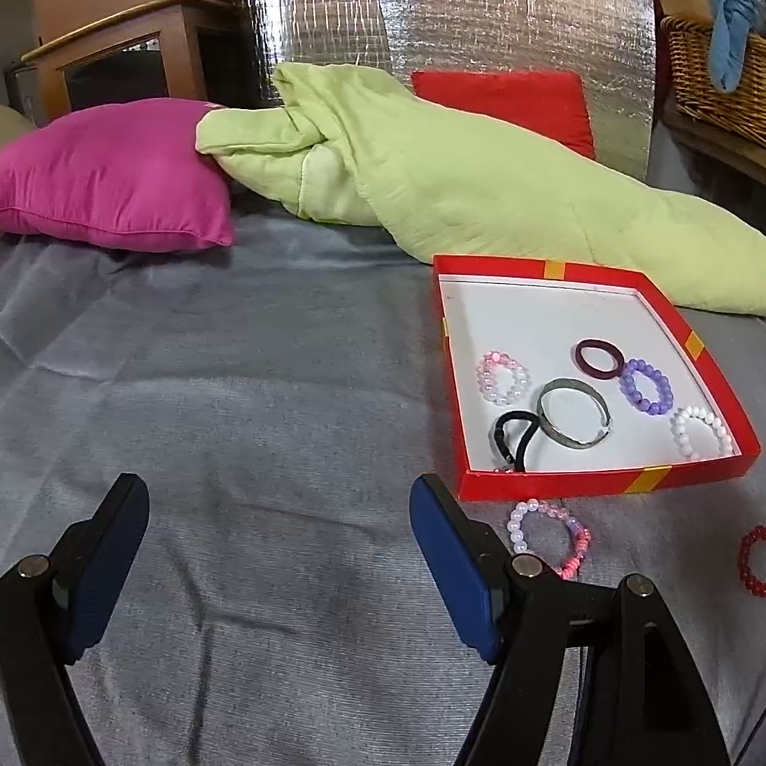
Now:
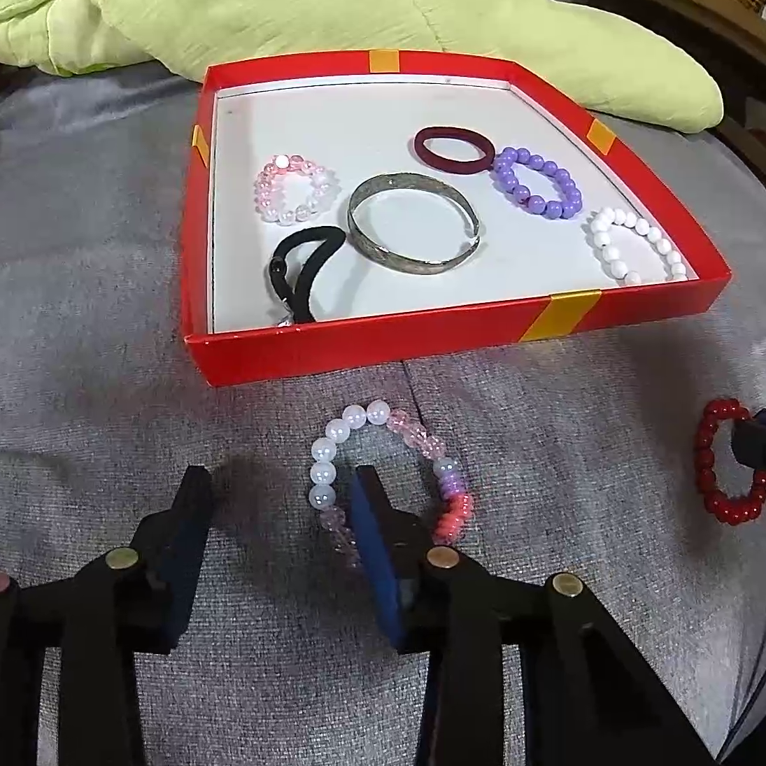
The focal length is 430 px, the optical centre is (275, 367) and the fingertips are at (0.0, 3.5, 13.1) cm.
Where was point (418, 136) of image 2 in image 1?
[578, 346]
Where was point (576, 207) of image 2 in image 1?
[669, 406]
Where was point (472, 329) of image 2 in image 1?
[600, 484]
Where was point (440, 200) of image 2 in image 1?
[588, 399]
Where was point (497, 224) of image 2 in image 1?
[620, 418]
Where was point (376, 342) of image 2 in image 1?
[553, 487]
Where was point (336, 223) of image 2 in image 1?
[531, 409]
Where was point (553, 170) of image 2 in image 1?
[658, 377]
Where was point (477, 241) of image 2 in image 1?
[608, 430]
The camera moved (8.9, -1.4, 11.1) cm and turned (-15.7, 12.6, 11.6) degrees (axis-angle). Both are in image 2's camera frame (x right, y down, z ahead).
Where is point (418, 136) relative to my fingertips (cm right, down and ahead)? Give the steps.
In image 1: (578, 346)
Lens distortion: too large to triangulate
Estimated depth ≈ 21.6 cm
Right of the camera ≈ 8.4 cm
Down from the camera ≈ -13.6 cm
Offset = (right, down, depth) - fingertips = (8.4, -13.6, 21.6) - (0.0, 3.5, 13.1) = (8.4, -17.1, 8.5) cm
Between the fingers? no
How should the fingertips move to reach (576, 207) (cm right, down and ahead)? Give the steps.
In image 1: (669, 406)
Lens distortion: too large to triangulate
Estimated depth ≈ 17.5 cm
Right of the camera ≈ 16.0 cm
Down from the camera ≈ -8.5 cm
Offset = (right, down, depth) - fingertips = (16.0, -8.5, 17.5) - (0.0, 3.5, 13.1) = (16.0, -12.0, 4.4) cm
Between the fingers? no
